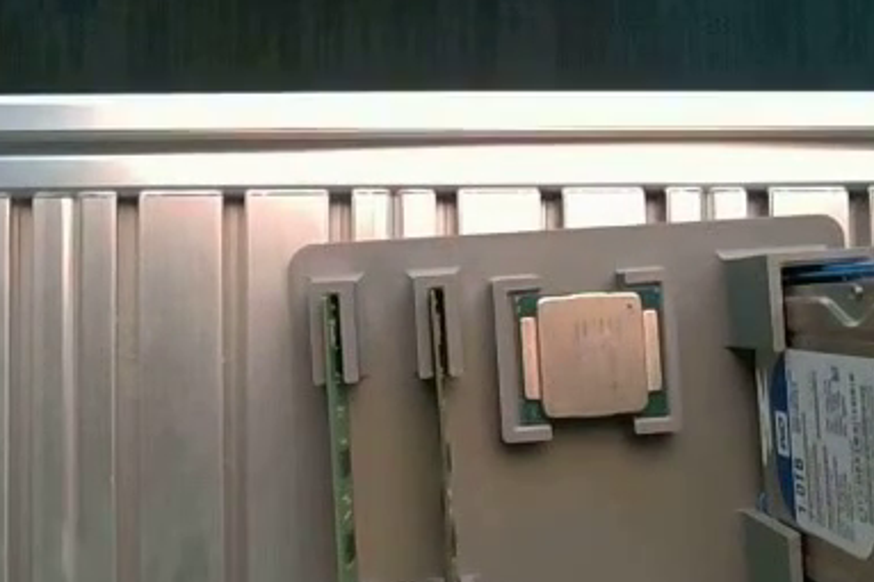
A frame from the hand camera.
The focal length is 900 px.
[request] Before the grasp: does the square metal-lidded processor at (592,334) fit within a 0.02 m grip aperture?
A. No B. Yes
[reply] A
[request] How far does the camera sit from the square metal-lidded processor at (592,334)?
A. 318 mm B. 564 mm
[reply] A
